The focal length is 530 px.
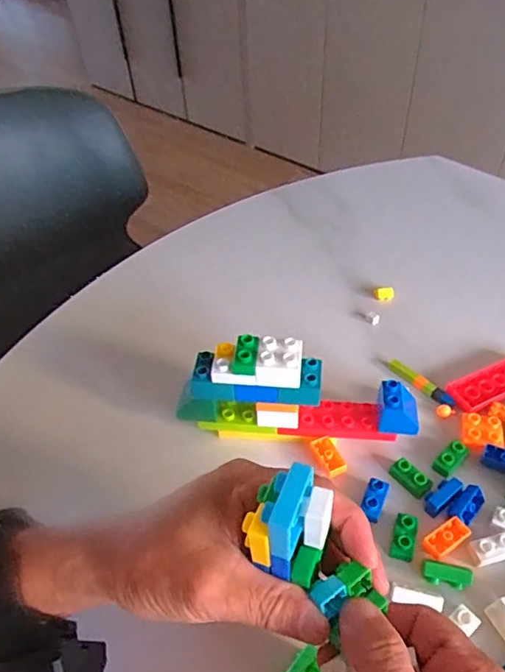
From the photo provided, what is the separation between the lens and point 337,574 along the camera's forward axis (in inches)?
9.54

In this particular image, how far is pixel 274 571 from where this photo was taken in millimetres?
236

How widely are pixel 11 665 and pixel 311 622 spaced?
162 mm

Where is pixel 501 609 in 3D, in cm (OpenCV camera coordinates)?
(15.9, 17.6, 30.3)

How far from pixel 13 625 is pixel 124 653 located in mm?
67

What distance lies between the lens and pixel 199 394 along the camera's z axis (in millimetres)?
396

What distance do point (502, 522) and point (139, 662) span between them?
0.259m

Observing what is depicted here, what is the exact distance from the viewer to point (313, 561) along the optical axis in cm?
24.1

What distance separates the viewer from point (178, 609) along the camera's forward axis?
0.231 m

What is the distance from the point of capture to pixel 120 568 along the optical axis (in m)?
0.244

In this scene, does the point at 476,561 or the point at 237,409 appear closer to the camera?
the point at 476,561

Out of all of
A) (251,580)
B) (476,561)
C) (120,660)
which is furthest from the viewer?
(476,561)

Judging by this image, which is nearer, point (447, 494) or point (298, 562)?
point (298, 562)

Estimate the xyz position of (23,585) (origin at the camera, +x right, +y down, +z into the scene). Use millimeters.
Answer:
(-117, 130, 268)

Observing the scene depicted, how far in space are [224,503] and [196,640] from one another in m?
0.116

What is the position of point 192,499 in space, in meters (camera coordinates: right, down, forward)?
(-0.030, 0.085, 0.261)

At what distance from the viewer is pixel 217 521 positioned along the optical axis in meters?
0.250

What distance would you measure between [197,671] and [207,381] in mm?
189

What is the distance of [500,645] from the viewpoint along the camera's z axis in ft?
0.965

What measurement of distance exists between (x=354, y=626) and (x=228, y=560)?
2.58 inches

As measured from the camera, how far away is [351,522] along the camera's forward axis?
0.804 feet

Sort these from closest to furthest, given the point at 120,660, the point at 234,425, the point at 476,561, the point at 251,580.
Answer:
the point at 251,580 < the point at 120,660 < the point at 476,561 < the point at 234,425

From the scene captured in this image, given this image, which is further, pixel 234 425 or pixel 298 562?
pixel 234 425
